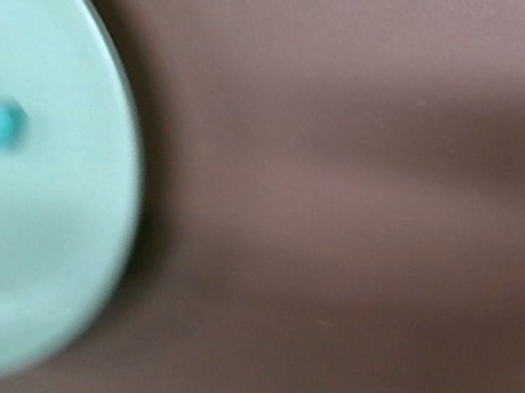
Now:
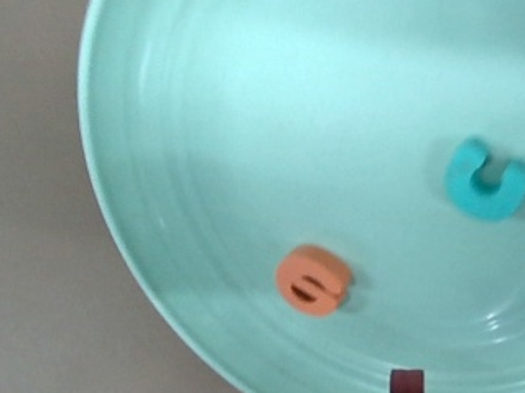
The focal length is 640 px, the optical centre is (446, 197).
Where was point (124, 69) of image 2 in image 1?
out of view
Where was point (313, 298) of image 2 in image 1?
out of view
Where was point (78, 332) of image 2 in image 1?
out of view
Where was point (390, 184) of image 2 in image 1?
out of view
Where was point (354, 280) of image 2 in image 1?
out of view
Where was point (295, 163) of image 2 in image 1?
out of view
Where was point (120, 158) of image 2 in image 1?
out of view
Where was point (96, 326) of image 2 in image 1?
out of view
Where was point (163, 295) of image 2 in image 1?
out of view
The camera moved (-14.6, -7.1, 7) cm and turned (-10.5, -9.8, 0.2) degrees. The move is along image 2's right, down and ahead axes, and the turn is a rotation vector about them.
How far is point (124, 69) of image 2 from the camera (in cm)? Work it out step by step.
Same point in image 1: out of view, so can't triangulate
Depth by eye ≈ 18.8 cm
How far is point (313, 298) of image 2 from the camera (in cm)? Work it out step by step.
Same point in image 1: out of view, so can't triangulate
Depth by eye ≈ 22.3 cm
